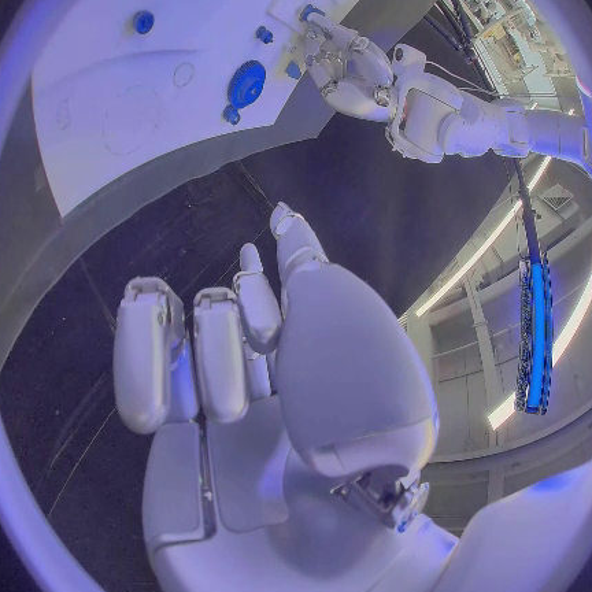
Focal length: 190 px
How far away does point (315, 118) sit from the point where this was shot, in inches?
19.3
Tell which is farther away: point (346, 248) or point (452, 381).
point (452, 381)
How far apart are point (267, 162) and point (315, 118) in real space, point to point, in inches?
17.6
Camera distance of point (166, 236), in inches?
24.2
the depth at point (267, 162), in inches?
34.3
